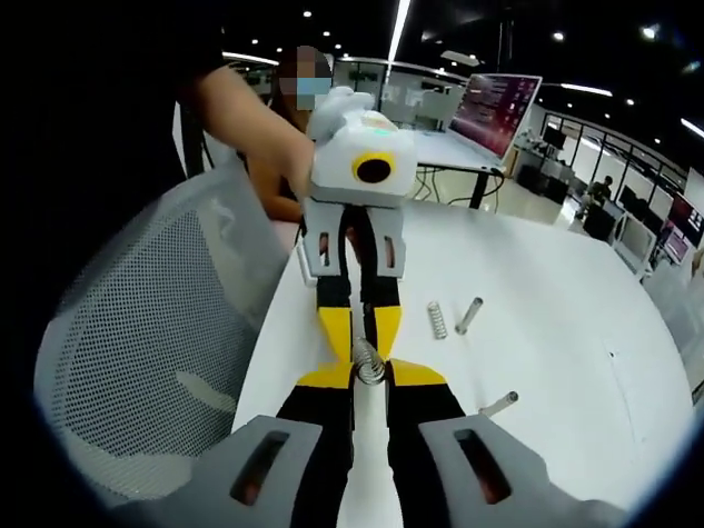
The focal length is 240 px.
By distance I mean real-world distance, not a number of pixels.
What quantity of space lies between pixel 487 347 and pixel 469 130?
1.849ft

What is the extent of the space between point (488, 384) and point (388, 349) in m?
0.160

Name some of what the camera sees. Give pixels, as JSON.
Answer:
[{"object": "mesh chair", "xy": [131, 332]}]

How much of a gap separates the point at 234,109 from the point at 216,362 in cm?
29.1

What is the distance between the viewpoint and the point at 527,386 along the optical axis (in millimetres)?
201

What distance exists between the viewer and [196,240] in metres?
0.218

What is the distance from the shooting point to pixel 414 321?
0.287 m

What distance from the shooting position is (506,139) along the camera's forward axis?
371mm

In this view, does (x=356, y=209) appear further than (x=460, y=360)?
No

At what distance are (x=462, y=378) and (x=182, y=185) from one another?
38.0 cm

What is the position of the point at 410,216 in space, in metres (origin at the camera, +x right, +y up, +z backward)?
(0.131, 0.107, -0.510)

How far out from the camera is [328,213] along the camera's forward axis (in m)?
0.177

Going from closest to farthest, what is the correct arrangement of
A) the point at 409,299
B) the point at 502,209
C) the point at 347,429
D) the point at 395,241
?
the point at 347,429 → the point at 395,241 → the point at 409,299 → the point at 502,209

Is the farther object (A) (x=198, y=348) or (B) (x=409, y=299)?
(B) (x=409, y=299)

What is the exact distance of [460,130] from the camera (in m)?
0.561

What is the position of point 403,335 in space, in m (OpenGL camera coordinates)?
(0.061, -0.086, -0.271)

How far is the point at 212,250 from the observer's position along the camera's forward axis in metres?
0.238

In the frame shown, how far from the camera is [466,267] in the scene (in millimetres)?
379
